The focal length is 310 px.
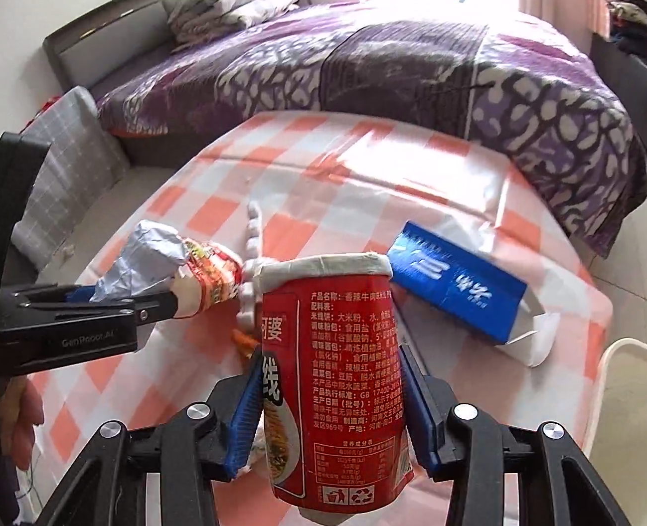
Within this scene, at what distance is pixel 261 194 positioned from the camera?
421 mm

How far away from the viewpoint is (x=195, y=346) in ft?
0.99

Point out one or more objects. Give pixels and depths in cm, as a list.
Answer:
- red cup (334, 391): 8.6 cm

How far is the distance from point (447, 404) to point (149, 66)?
201.1 centimetres

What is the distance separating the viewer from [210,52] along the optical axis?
97.4 centimetres

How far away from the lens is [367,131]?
47.4cm

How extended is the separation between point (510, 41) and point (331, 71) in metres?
0.51

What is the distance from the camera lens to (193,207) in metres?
0.45

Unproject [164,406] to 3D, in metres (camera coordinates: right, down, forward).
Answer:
(-0.171, 0.149, 0.269)

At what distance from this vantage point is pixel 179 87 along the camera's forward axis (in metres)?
0.69

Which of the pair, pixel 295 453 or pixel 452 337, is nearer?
pixel 295 453

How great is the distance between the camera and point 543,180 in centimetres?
35.0

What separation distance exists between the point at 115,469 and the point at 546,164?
0.51m

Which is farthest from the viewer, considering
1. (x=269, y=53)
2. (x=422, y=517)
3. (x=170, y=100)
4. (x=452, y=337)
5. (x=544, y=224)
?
(x=170, y=100)

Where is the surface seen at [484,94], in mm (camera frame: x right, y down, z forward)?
(231, -250, 356)

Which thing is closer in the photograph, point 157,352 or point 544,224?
point 157,352

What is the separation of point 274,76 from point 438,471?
65.4 cm

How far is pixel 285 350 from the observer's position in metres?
0.10
